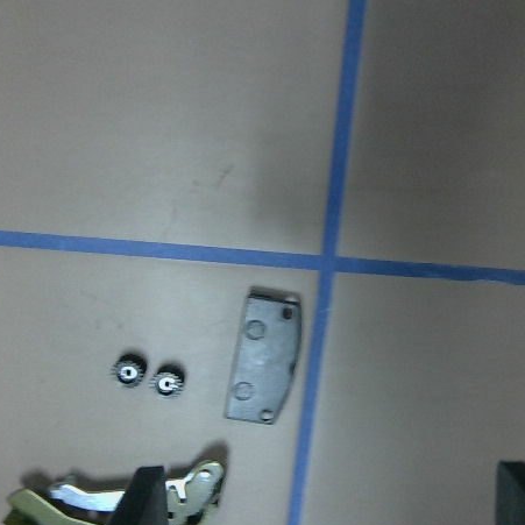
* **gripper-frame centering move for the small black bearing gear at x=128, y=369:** 12.0 cm left, 2.5 cm down.
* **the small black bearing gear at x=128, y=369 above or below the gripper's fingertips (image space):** Above.
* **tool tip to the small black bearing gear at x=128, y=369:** 23.7 cm.
